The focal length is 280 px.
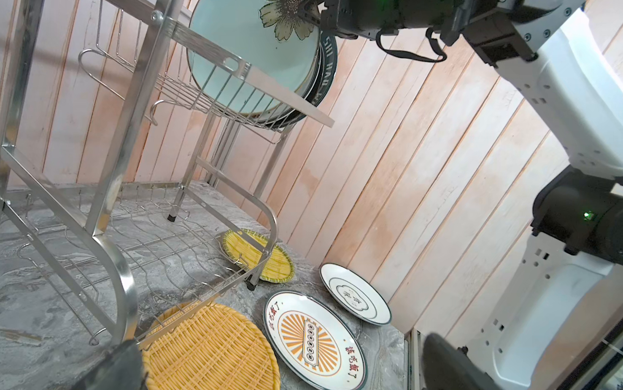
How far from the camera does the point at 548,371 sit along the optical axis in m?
0.719

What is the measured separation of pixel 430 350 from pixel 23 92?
0.394m

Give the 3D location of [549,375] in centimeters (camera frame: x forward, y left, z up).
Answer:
(71.9, -53.7, -38.2)

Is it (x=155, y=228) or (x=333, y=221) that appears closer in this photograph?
(x=155, y=228)

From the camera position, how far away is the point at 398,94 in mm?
778

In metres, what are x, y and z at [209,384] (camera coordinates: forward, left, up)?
(0.329, 0.122, -0.210)

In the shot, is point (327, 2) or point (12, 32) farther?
point (12, 32)

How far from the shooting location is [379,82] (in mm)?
789

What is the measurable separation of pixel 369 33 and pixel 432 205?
528 millimetres

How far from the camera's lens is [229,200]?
85.5 cm

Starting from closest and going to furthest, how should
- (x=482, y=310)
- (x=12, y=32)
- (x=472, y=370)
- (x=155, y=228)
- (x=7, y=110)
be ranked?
(x=472, y=370) < (x=7, y=110) < (x=12, y=32) < (x=155, y=228) < (x=482, y=310)

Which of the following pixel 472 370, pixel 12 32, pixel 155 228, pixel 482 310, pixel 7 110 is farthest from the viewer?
pixel 482 310

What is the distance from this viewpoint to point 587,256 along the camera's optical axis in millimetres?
374

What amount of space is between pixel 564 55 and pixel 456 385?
0.342m

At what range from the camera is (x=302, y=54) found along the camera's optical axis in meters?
0.391

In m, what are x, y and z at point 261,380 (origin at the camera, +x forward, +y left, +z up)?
(0.368, 0.067, -0.224)

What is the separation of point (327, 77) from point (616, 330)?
0.756m

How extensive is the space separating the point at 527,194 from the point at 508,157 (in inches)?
3.46

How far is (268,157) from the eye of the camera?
0.895 meters

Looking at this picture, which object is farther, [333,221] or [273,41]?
[333,221]

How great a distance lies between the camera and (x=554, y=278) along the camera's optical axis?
0.389m

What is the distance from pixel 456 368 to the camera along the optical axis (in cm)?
8.2

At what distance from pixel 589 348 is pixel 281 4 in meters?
0.874
